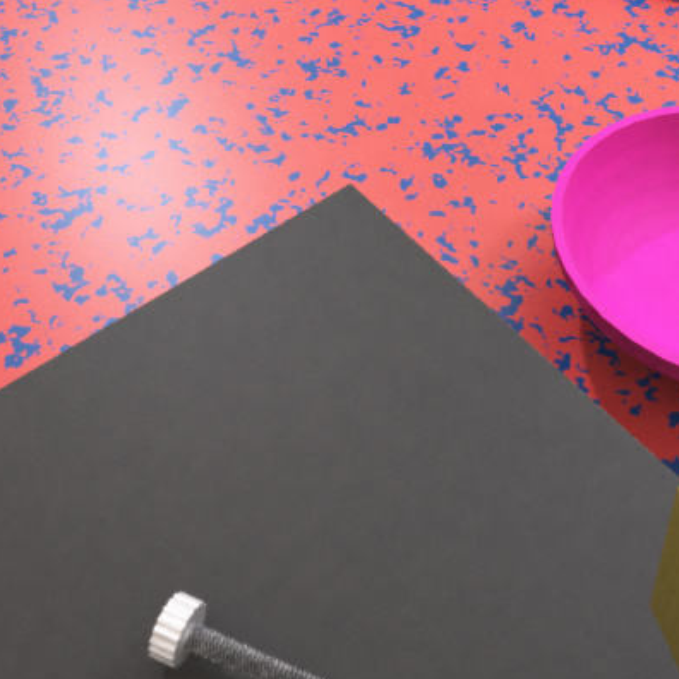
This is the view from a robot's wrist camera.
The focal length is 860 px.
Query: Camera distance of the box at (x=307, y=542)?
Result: 16.4 centimeters
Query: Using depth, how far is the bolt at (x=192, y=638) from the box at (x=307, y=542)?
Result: 2.9 centimeters
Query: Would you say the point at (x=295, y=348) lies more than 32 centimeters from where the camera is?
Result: No
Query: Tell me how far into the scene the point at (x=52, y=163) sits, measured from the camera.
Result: 31.5 centimeters
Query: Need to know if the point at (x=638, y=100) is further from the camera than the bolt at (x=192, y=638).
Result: Yes
